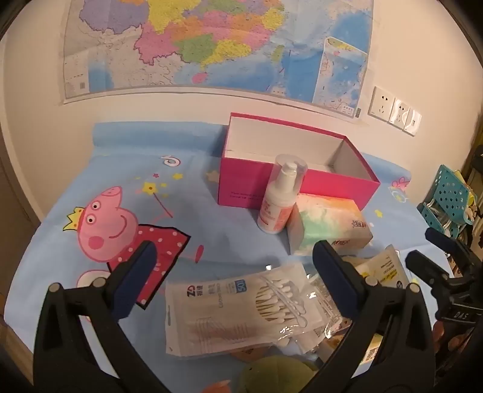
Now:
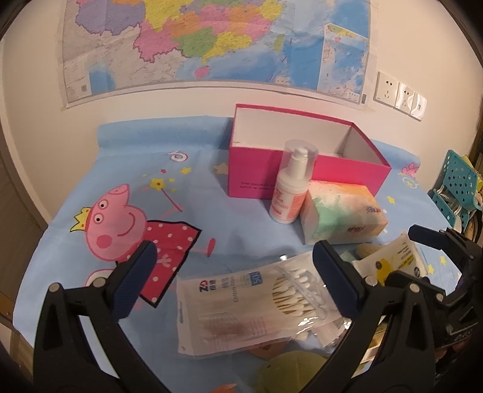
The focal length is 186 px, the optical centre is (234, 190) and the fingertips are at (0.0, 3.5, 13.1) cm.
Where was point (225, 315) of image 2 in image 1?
[211, 319]
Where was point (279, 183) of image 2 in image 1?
[267, 195]
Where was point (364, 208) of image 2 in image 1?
[350, 222]
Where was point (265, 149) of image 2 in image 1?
[256, 162]
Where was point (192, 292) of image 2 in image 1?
[180, 296]
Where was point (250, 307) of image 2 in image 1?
[234, 313]
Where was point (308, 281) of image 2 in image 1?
[291, 291]
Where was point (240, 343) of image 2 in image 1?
[224, 347]
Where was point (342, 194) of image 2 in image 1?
[329, 208]
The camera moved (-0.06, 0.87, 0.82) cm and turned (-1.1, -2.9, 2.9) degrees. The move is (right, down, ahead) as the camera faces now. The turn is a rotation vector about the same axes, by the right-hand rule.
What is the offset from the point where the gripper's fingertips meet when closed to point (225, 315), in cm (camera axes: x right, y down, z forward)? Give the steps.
Same point in image 1: (211, 319)
Lens distortion: too large to triangulate
Estimated depth ≈ 13.8 cm
Right of the camera ≈ -0.7 cm
Down from the camera ≈ 11.0 cm
From the fingertips = (right, down, depth) - fingertips = (-0.7, 11.0, 13.8) - (0.0, 3.5, 13.1) = (-0.7, 7.5, 0.7) cm
Between the fingers? no
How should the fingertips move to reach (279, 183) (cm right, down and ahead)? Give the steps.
Same point in image 1: (267, 195)
Lens distortion: small
Without the rotation = (267, 195) rotated by (1.1, 2.9, -2.9) degrees = (277, 190)
Disparity in y = 190 - 183 = 7 px, too small to triangulate
Estimated depth ≈ 23.4 cm
Right of the camera = (x - centre x) * depth / focal length = (279 - 234) * 23.4 / 186 = 5.7 cm
Down from the camera = (y - centre y) * depth / focal length = (183 - 190) * 23.4 / 186 = -0.9 cm
From the fingertips = (right, down, depth) - fingertips = (5.7, -0.9, 23.4) - (0.0, 3.5, 13.1) = (5.7, -4.4, 10.3) cm
Between the fingers? no
